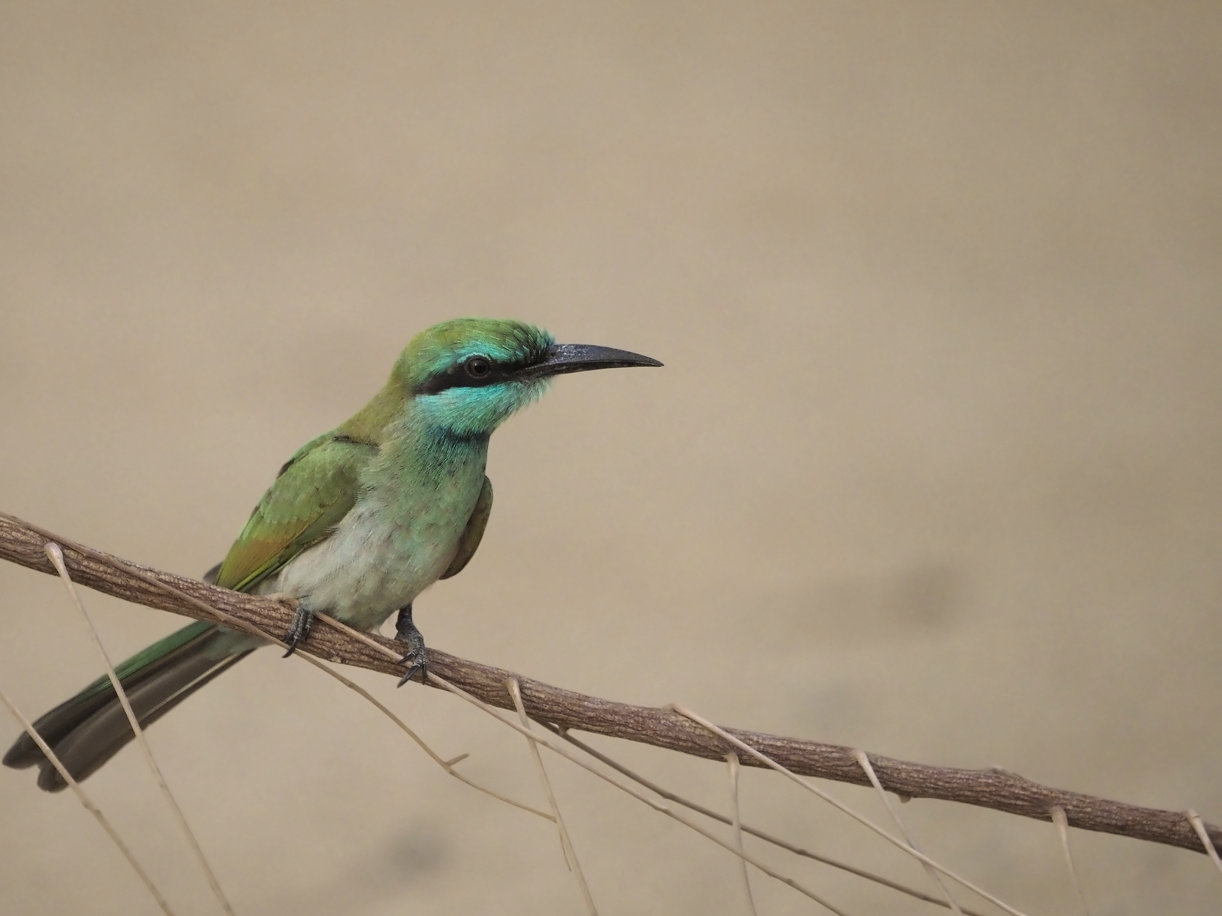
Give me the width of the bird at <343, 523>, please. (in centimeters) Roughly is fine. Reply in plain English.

Width-wise, the bird at <343, 523> comes in at 5 centimeters.

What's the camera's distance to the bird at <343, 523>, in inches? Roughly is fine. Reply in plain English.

The z-distance from the camera to the bird at <343, 523> is 16 inches.

